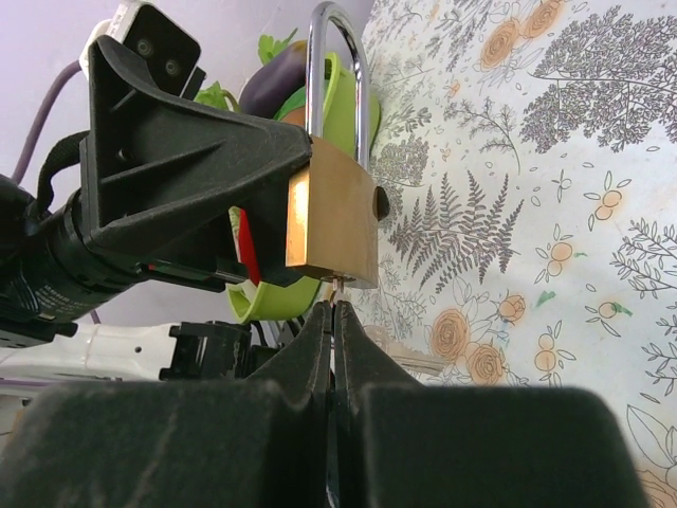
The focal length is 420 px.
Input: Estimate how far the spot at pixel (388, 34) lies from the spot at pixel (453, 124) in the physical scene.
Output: 26.9 cm
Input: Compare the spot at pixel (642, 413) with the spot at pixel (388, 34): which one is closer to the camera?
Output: The spot at pixel (642, 413)
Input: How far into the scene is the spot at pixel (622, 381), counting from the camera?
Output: 18.5 cm
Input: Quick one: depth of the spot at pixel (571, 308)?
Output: 21.7 cm
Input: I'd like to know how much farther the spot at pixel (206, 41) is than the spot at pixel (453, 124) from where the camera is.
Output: 27.8 cm
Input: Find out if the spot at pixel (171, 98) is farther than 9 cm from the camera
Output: Yes
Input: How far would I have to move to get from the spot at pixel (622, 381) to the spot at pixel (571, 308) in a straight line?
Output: 4.3 cm
